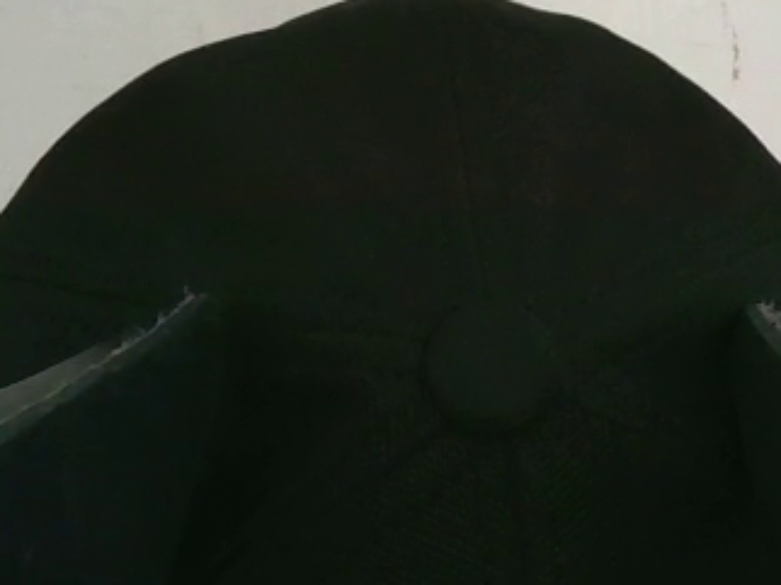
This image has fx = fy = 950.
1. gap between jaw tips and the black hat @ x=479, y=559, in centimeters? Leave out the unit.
3.5
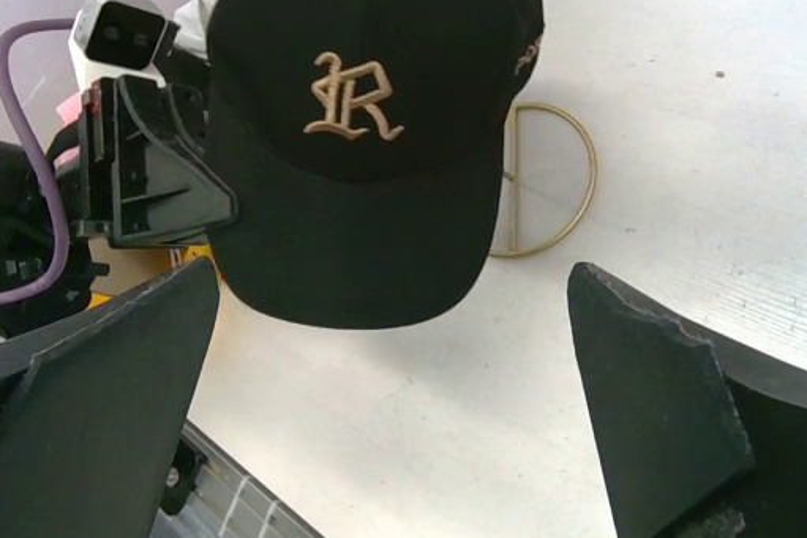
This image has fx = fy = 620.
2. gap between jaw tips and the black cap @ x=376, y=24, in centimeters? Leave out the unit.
15.5
